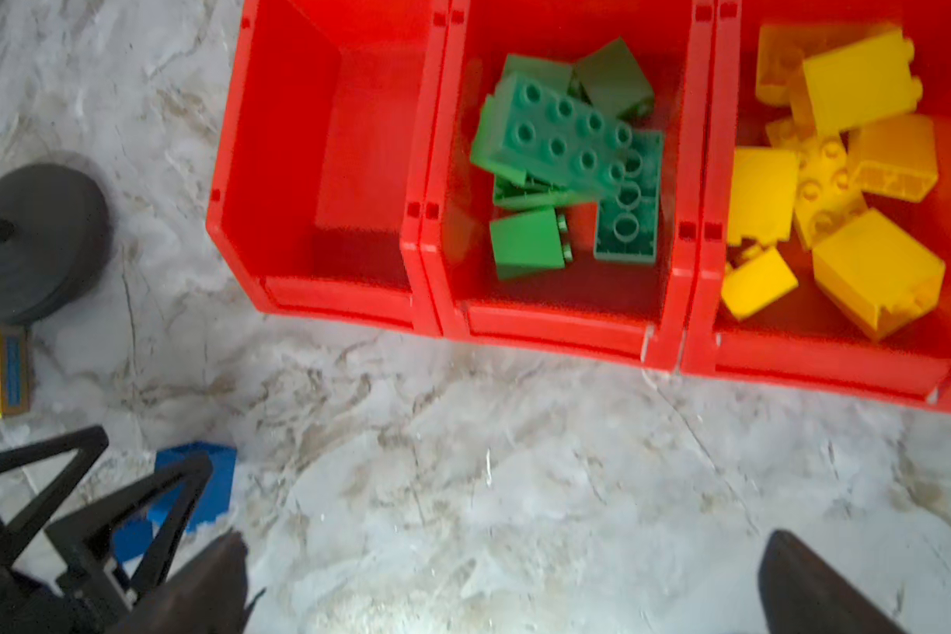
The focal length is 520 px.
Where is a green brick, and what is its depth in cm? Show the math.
Pixel: (611, 76)
Edges: (596, 51), (634, 119)
Size in the image = √((634 − 596)² + (119 − 51)²) = 78 px
True size ≈ 4.2 cm
Depth = focal length × true size ÷ size in the image = 520 × 4.2 ÷ 78 = 28.0 cm
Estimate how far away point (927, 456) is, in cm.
25.0
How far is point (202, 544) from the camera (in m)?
0.34
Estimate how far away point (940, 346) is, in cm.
22.9
